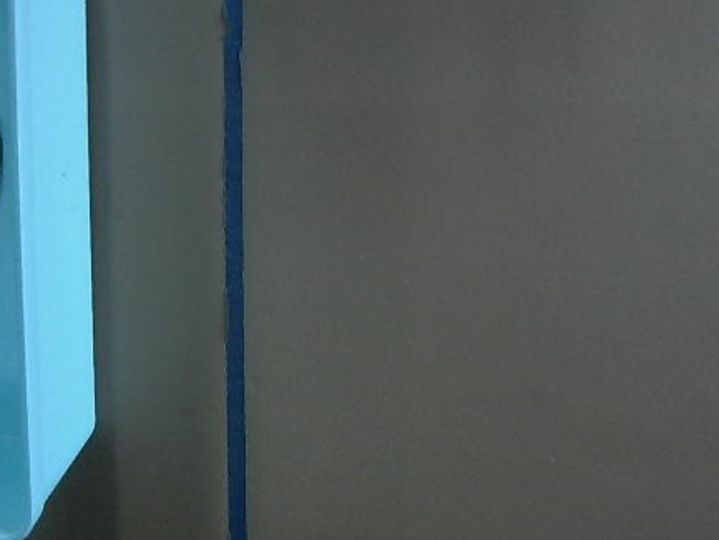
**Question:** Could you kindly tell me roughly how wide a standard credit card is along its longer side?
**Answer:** A standard credit card is about 8.6 centimetres along its longer side.

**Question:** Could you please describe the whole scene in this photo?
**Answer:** The photo shows a plain, dark grey-brown surface with a narrow dark blue strip running from top to bottom, left of the middle. At the left edge, part of a light blue object with a slanted lower corner is in view. The rest of the surface looks empty.

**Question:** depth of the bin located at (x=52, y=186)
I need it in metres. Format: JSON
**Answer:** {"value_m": 0.343}

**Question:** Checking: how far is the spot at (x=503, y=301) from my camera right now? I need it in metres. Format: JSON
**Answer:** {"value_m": 0.408}

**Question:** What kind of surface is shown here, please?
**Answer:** A plain, dark grey-brown surface

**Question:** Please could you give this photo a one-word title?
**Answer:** Emptiness

